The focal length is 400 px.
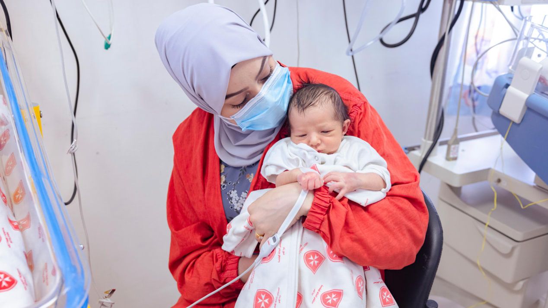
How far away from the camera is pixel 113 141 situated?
1.55 m

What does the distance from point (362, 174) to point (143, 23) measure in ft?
3.33

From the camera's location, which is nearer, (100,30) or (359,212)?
(359,212)

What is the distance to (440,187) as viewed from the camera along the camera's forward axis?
178 cm

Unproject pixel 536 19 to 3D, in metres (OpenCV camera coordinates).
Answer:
(0.92, -0.47, 1.42)

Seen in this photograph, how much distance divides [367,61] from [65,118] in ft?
4.36

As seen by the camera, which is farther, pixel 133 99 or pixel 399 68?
pixel 399 68

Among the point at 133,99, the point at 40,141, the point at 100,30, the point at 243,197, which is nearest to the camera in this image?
the point at 40,141

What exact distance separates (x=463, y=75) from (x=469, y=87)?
585mm

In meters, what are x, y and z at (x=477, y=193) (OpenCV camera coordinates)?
(0.88, 0.17, 1.75)

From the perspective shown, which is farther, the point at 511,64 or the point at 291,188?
the point at 511,64

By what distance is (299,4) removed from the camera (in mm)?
1701

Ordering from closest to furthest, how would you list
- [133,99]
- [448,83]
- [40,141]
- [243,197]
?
[40,141], [243,197], [133,99], [448,83]

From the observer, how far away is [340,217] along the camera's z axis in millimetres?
868

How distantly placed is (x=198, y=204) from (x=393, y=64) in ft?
4.36

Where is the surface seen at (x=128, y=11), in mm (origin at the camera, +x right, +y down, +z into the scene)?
(-512, -502, 1419)

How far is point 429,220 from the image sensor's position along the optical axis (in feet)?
3.14

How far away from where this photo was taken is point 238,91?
959 millimetres

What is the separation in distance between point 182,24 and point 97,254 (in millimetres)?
1116

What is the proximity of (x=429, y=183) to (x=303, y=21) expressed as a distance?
1.21m

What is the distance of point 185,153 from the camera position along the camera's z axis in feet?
3.78

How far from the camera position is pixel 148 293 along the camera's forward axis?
1837 mm

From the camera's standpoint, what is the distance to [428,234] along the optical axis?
935 mm
